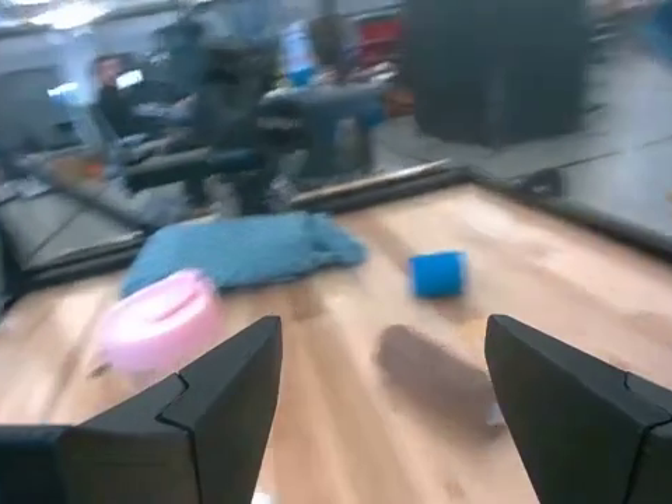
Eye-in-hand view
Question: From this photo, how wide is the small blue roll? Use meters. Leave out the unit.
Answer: 0.053

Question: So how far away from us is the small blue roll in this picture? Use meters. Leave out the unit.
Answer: 0.451

